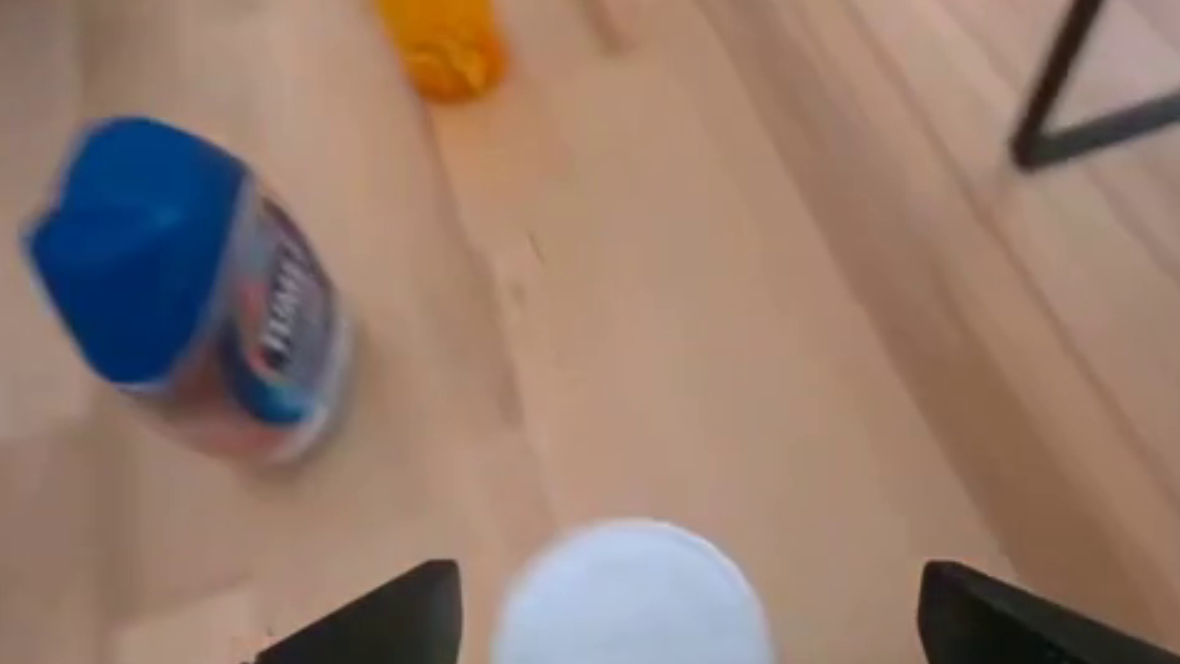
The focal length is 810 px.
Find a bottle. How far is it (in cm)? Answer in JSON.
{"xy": [170, 255], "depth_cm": 18.4}
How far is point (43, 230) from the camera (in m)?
0.182
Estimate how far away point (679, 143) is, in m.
0.291
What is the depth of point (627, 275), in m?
0.269
